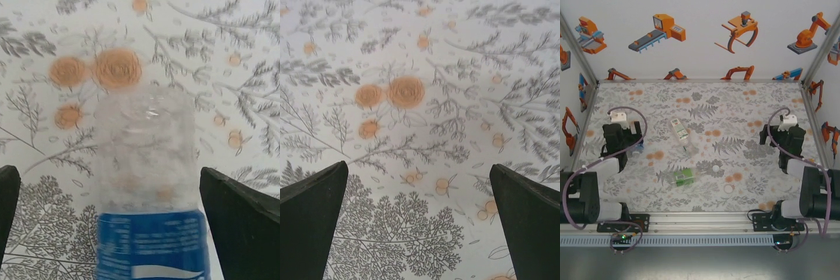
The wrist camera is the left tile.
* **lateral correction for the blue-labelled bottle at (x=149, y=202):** Right
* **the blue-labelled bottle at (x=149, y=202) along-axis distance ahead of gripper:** 0.018m
